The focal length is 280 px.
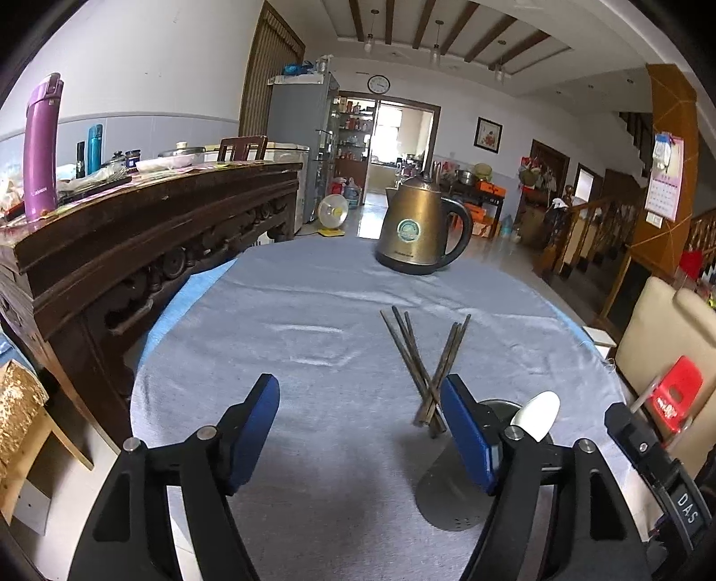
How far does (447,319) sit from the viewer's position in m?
0.463

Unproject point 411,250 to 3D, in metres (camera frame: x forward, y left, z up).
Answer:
(0.587, -0.120, 0.124)

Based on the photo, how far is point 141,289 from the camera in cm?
31.8

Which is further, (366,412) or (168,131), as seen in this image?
(168,131)

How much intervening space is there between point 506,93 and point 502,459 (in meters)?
5.410

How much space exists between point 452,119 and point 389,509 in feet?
16.279

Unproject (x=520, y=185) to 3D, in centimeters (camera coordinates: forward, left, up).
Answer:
(394.3, -292.1, 217.0)

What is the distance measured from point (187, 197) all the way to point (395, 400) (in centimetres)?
44.8

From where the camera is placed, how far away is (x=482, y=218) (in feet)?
12.421

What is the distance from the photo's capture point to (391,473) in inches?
8.54

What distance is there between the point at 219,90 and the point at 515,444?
2.479 m

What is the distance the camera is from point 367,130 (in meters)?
3.937

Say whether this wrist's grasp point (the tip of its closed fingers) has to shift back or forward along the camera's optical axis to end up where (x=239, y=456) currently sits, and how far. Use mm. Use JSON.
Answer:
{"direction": "back", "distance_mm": 62}

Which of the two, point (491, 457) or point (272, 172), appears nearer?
point (491, 457)

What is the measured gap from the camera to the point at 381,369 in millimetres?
338

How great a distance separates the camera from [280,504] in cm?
17.7

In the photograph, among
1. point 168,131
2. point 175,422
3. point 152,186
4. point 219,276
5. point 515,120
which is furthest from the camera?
point 515,120

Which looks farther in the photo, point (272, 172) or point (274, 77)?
point (274, 77)

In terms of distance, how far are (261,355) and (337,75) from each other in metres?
4.926

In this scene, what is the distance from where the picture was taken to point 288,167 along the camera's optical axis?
2.674ft

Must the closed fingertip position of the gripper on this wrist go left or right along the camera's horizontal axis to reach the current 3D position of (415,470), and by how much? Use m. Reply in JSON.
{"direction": "right", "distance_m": 0.055}

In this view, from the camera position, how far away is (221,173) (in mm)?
447

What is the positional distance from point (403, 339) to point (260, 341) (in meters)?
0.203

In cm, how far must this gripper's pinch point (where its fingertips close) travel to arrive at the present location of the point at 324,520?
14.6

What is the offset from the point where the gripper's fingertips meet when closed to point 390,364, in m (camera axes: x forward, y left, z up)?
(0.216, -0.043, -0.041)

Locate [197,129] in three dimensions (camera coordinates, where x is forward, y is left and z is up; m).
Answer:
(1.401, 1.143, 1.265)

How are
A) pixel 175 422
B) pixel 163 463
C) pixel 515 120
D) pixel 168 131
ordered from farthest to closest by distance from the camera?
1. pixel 515 120
2. pixel 168 131
3. pixel 175 422
4. pixel 163 463
